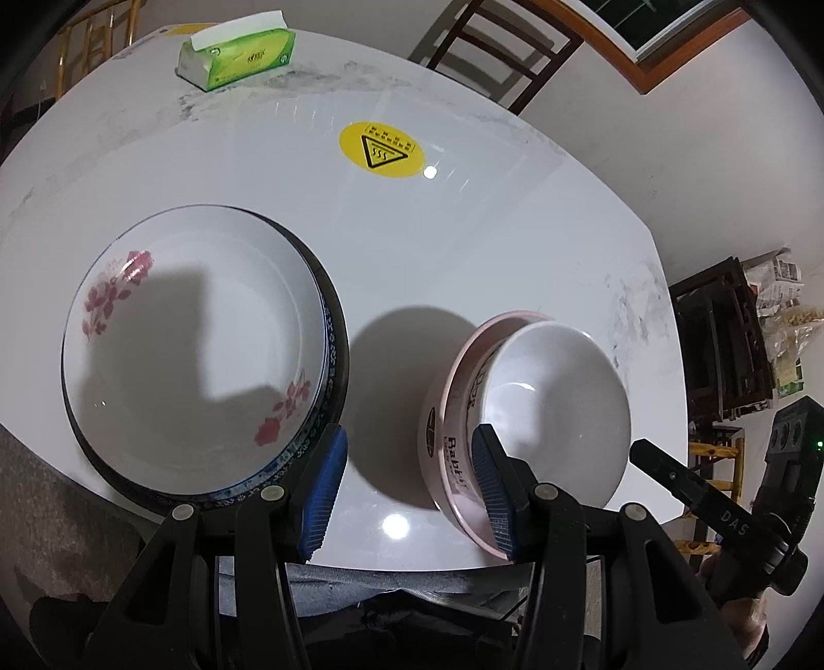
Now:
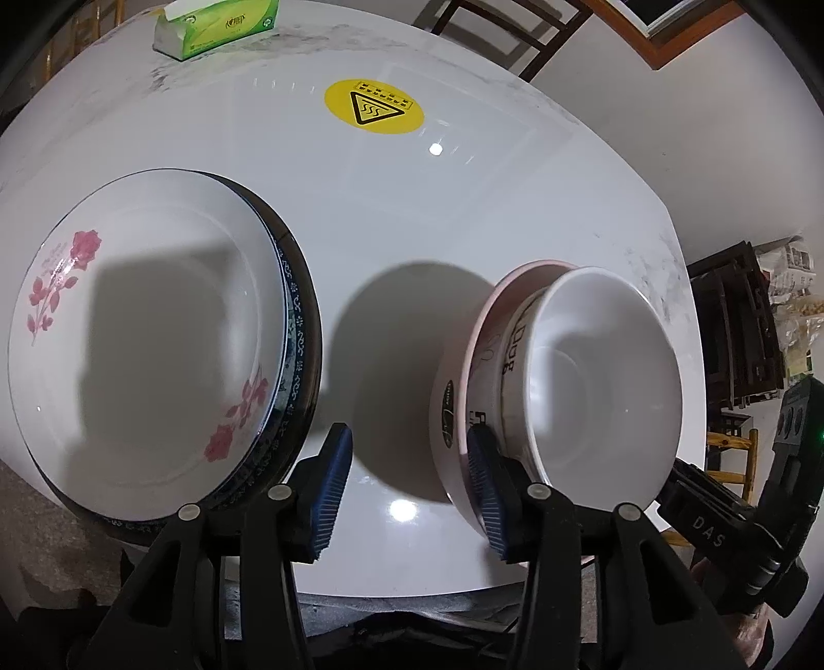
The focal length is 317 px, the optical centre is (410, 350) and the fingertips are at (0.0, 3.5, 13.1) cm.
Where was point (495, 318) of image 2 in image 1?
[467, 361]
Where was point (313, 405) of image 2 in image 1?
[341, 403]
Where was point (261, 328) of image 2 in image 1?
[302, 341]
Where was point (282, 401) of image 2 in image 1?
[320, 398]
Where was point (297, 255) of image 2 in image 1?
[329, 286]
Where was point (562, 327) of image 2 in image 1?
[526, 366]
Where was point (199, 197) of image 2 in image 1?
[246, 233]
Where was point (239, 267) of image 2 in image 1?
[281, 291]
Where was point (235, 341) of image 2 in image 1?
[278, 350]
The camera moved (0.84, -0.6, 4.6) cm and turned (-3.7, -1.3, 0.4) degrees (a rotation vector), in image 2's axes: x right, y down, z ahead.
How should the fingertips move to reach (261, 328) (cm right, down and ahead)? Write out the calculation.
Match in image 1: (302, 341)
Lens distortion: too large to triangulate
Depth by eye ≈ 12.9 cm
Right of the camera ≈ -6.6 cm
Down from the camera ≈ -1.0 cm
From the fingertips = (right, down, depth) - fingertips = (-6.6, -1.0, 12.9) - (0.0, 3.5, 13.1) = (-6.6, -4.5, -0.2) cm
Would the fingertips close on that exact spot? no
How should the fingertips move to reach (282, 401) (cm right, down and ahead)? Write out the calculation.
Match in image 1: (320, 398)
Lens distortion: too large to triangulate
Depth by eye ≈ 12.4 cm
Right of the camera ≈ -5.4 cm
Down from the camera ≈ 2.1 cm
From the fingertips = (right, down, depth) - fingertips = (-5.4, 2.1, 12.4) - (0.0, 3.5, 13.1) = (-5.4, -1.4, -0.7) cm
Would the fingertips close on that exact spot? no
